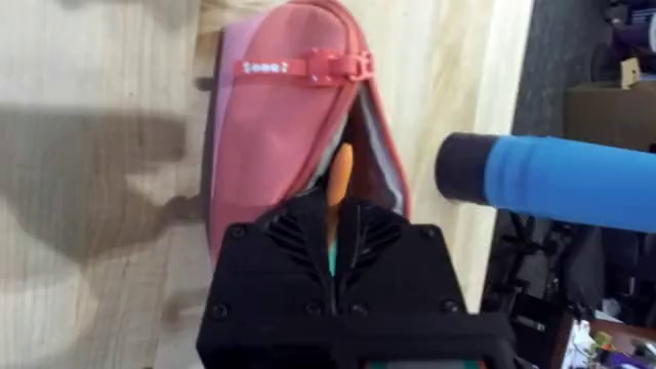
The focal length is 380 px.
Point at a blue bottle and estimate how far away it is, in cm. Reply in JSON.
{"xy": [574, 183], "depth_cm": 30.0}
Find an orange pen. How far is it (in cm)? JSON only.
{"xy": [340, 185], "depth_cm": 20.3}
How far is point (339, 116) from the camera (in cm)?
18.6
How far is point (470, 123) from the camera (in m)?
0.43
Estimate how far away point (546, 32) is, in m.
2.33
